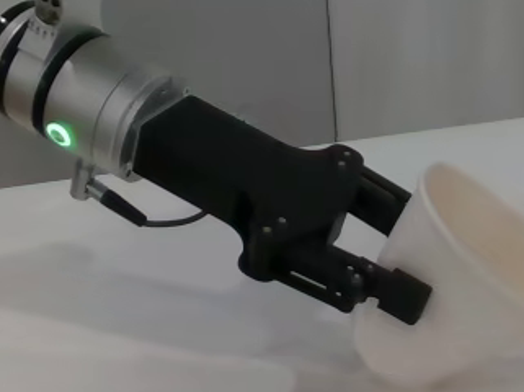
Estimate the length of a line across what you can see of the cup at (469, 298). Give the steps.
Physical size ≈ 8.9 cm
Endpoints: (424, 384), (516, 209)
Apparent size = sqrt((516 - 424)^2 + (384 - 209)^2) = 198 px
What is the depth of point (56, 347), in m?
0.49
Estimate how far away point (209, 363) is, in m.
0.47
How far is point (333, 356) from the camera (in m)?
0.47
